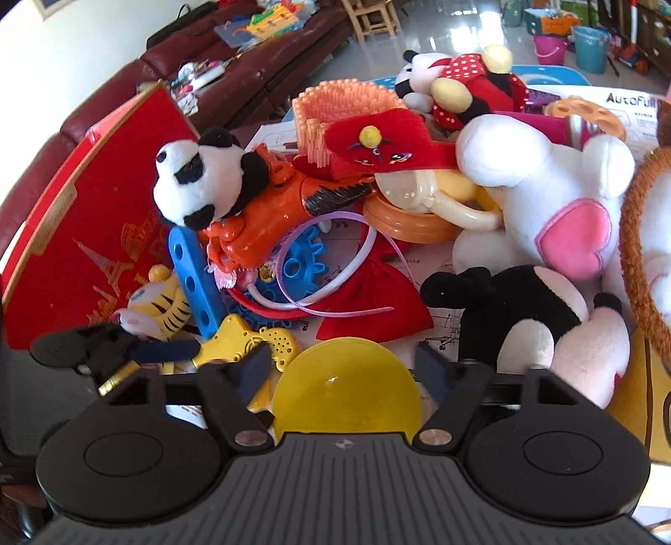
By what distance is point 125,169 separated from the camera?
315mm

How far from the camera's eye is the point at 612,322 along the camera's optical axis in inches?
4.62

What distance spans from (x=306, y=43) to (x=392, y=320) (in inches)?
81.80

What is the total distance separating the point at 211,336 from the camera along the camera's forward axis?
0.946 ft

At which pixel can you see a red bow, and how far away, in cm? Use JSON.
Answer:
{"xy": [377, 289], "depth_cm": 25.2}

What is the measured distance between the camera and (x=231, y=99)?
1.243 meters

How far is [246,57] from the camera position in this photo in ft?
4.876

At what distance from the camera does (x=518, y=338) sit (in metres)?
0.112

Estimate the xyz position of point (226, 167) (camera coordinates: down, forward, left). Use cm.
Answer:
(-7.9, 21.7, 9.1)

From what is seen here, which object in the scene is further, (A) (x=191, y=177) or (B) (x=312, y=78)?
(B) (x=312, y=78)

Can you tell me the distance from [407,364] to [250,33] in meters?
2.379

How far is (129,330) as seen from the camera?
245 millimetres

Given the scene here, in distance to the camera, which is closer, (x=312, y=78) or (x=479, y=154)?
(x=479, y=154)

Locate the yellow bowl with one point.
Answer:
[346, 390]

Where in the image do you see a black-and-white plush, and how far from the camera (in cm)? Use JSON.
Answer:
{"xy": [524, 310], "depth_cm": 13.8}

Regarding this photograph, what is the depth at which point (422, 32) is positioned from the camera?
1.968m

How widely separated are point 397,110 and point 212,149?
0.143 metres

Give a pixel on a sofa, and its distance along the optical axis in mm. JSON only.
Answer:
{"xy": [235, 76], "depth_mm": 1324}

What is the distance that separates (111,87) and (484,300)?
205.0 centimetres

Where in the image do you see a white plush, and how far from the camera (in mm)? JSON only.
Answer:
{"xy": [541, 197], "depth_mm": 159}

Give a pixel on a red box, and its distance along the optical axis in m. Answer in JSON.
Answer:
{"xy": [88, 235], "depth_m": 0.280}

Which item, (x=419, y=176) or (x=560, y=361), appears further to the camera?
(x=419, y=176)

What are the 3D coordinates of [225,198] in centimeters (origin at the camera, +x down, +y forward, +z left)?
(-5.6, 22.3, 9.2)
